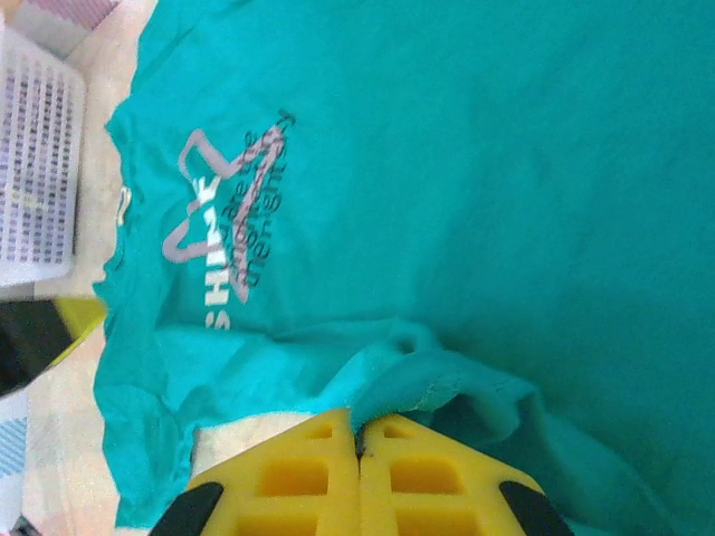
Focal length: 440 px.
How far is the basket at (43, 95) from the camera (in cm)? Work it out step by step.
Real span ~ 28.5 cm
Edge pixels: (42, 50), (42, 279)
Span in pixels = 279 - 50 = 229 px
Depth = focal length * real span / span in pixels = 440 * 28.5 / 229 = 54.8 cm
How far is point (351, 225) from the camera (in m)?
0.278
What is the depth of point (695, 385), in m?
0.164
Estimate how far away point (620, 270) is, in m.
0.183
